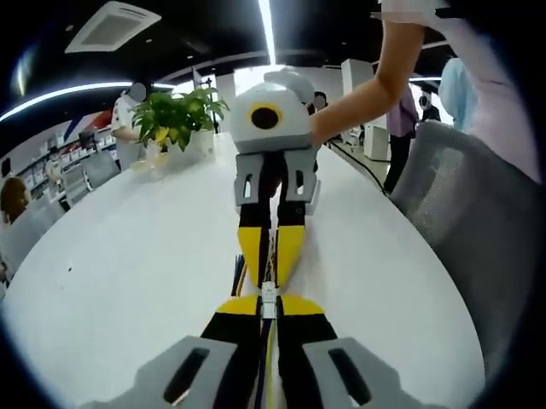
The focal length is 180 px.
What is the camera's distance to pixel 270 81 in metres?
0.142

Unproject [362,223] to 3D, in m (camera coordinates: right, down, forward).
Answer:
(0.129, 0.018, 0.234)

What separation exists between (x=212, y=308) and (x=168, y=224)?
0.616 ft

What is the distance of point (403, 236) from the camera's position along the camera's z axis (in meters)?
0.198

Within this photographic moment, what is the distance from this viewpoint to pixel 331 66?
4025 millimetres

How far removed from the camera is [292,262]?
129 millimetres

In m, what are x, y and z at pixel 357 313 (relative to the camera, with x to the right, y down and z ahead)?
(0.074, 0.089, 0.124)

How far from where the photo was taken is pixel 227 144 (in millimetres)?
913

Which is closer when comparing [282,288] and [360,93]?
[282,288]

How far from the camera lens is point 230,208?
0.299 meters

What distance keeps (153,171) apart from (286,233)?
620 mm

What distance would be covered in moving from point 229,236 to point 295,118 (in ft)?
0.546

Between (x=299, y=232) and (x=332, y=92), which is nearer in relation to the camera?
(x=299, y=232)

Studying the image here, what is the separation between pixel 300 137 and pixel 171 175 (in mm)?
514

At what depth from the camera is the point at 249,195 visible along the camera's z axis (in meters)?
0.169

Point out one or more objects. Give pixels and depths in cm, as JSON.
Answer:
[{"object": "potted plant", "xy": [175, 119], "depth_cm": 49.5}]

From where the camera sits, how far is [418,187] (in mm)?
225

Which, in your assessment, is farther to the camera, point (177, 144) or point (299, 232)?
point (177, 144)
